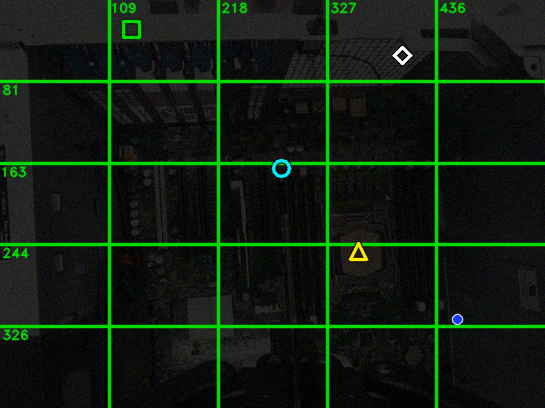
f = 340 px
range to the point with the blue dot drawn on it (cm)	34.6
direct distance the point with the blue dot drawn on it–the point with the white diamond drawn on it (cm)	26.6
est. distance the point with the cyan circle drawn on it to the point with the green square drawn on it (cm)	19.3
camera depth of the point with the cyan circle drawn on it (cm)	35.2
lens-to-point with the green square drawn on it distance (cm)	19.2
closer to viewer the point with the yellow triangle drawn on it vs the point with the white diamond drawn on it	point with the white diamond drawn on it
